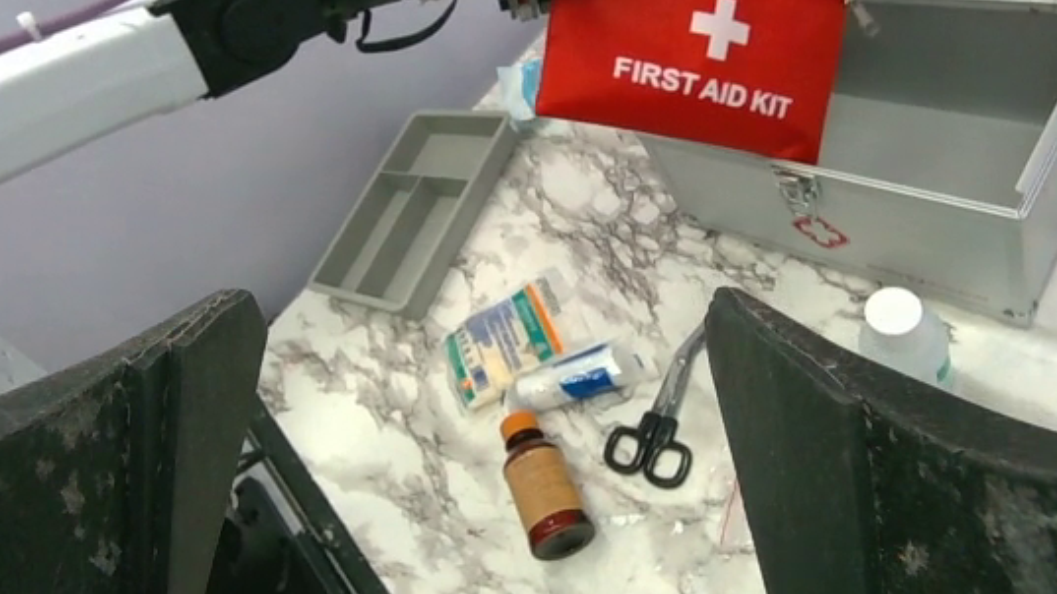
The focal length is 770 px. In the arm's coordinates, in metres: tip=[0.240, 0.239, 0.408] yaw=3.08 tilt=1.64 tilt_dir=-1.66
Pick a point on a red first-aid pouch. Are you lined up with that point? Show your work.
Red first-aid pouch: at (715, 48)
Spot straight below the gripper: below the image
Offset right in the image ≈ 0.049 m
Offset up in the image ≈ 0.281 m
Image right, in the arm's axes = (cos(yaw), sin(yaw)) = (cos(3.08), sin(3.08)) = (-0.998, 0.062)
Image up, in the arm's axes = (-sin(yaw), cos(yaw)) = (-0.062, -0.998)
Move = offset right × image right + offset up × image up = 0.049 × (-0.998, 0.062) + 0.281 × (-0.062, -0.998) = (-0.066, -0.277) m
Target = tip + move = (0.240, 0.239) + (-0.066, -0.277) = (0.174, -0.038) m
Length of the move = √((-0.066)² + (-0.277)²) = 0.285 m
Lined up (within 0.02 m)? 0.285 ≥ 0.02, so no
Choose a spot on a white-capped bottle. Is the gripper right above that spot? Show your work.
White-capped bottle: at (904, 337)
Spot straight below the gripper: below the image
Offset right in the image ≈ 0.089 m
Offset up in the image ≈ 0.143 m
Image right, in the arm's axes = (cos(yaw), sin(yaw)) = (cos(3.08), sin(3.08)) = (-0.998, 0.062)
Image up, in the arm's axes = (-sin(yaw), cos(yaw)) = (-0.062, -0.998)
Move = offset right × image right + offset up × image up = 0.089 × (-0.998, 0.062) + 0.143 × (-0.062, -0.998) = (-0.098, -0.137) m
Target = tip + move = (0.240, 0.239) + (-0.098, -0.137) = (0.142, 0.102) m
Length of the move = √((-0.098)² + (-0.137)²) = 0.168 m
Lined up (within 0.02 m)? 0.168 ≥ 0.02, so no
